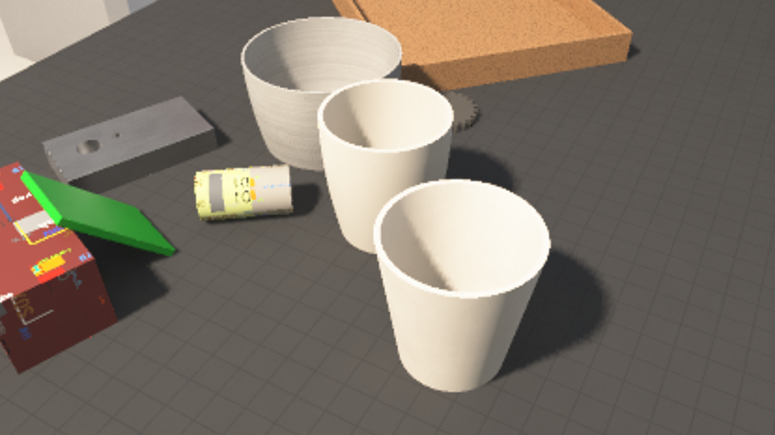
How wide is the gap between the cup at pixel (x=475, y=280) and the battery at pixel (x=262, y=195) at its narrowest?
About 0.112 metres
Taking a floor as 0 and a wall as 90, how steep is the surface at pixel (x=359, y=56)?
About 84°
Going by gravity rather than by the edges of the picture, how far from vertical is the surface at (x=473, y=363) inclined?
About 9°
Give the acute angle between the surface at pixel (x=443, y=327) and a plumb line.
About 8°
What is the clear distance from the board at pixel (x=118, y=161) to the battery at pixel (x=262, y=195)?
About 0.051 metres
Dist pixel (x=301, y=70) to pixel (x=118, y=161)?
About 0.164 metres
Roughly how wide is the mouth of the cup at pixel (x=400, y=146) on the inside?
About 0.075 metres
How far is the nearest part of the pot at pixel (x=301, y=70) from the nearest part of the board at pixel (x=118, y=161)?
About 0.032 metres
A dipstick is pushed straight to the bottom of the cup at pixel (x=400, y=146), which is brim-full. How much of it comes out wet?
About 0.080 metres
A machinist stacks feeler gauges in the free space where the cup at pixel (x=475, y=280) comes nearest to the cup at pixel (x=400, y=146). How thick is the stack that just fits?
About 0.030 metres
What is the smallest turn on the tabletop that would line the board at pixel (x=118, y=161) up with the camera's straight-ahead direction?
About 53°
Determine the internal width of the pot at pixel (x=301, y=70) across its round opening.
About 0.113 metres
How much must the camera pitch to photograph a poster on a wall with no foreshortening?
About 41°
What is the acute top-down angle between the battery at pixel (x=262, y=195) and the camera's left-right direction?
About 8°
